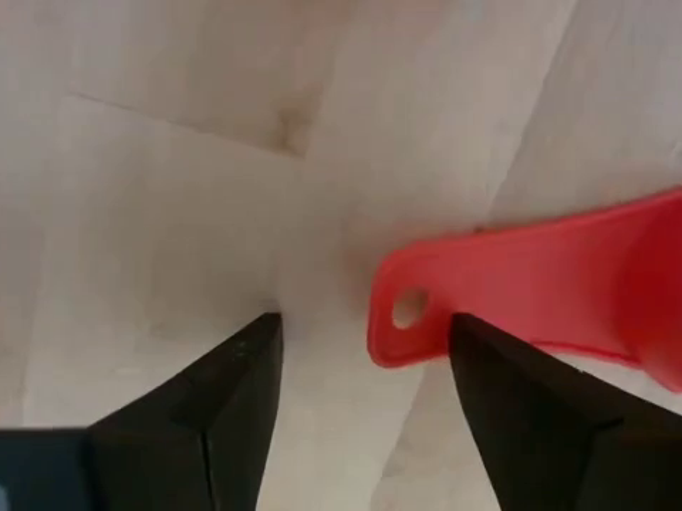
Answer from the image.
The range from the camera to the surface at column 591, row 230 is 11 cm.
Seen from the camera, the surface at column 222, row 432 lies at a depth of 6 cm.
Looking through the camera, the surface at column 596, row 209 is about 11 cm away.
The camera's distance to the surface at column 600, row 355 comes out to 12 cm.
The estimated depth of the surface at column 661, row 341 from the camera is 11 cm.
